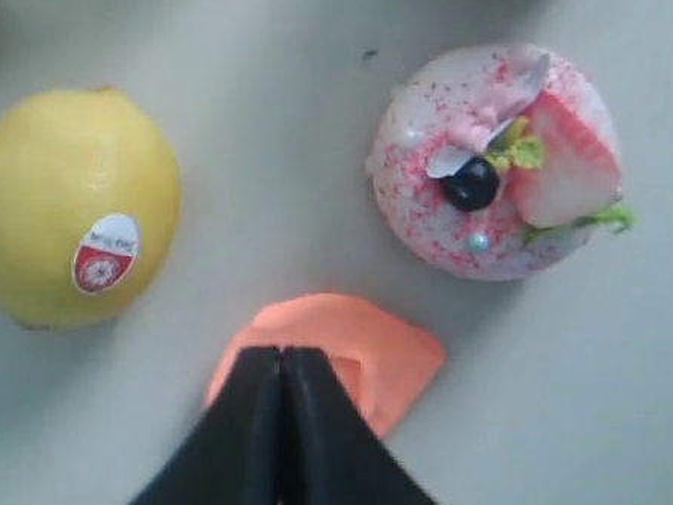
Depth of pixel (x=367, y=136) from the viewer (m)?
0.244 m
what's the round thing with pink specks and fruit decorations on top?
it looks like a small decorated cake, maybe a toy one.
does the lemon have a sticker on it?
yes, it does
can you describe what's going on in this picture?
a dark gripper reaches in from the bottom over a flat, soft orange item on a pale grey surface. a lemon sits to the left, and a small pink and white cake topped with a strawberry piece and a dark berry is at the upper right.
How far back from the lens is pixel (x=272, y=172) (m)?
0.243 m
Estimate the camera's range to the pink cake at (x=495, y=165). I need it in m.
0.200 m
Tell me if pixel (x=381, y=68) is farther away than pixel (x=531, y=153).
Yes
